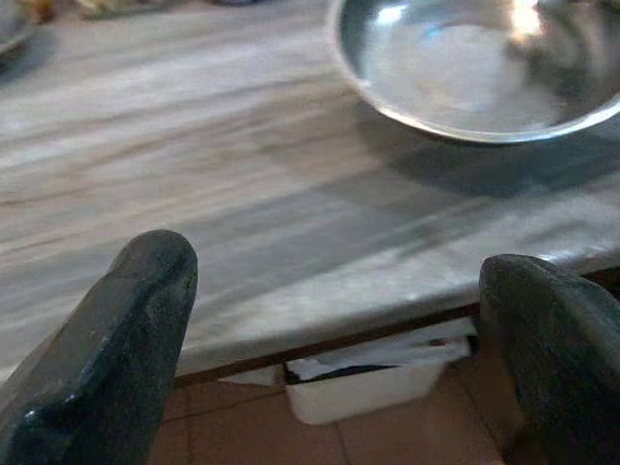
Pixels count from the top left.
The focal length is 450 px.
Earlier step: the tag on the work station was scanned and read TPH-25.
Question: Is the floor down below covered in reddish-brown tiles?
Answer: Yes, the floor has reddish-brown tiles.

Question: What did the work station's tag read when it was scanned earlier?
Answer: The work station's tag read TPH-25.

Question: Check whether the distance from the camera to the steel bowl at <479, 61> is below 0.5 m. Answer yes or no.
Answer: yes

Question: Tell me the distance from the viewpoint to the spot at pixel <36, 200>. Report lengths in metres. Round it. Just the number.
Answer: 0.23

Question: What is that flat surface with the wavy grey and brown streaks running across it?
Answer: It is a countertop with a marble-like streaked pattern.

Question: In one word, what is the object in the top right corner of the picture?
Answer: Bowl

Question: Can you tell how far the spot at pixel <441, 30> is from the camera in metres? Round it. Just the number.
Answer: 0.26

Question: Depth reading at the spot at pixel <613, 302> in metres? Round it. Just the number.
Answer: 0.07

